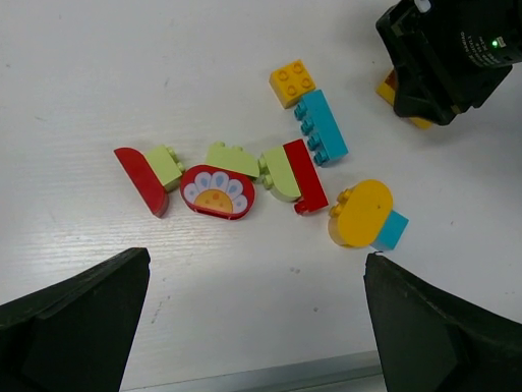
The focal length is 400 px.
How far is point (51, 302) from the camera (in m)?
0.091
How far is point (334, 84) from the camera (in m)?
0.393
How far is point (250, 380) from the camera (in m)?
0.355
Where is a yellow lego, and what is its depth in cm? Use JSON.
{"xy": [359, 214], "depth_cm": 35.1}
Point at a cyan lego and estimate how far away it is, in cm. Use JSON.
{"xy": [394, 227], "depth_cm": 35.3}
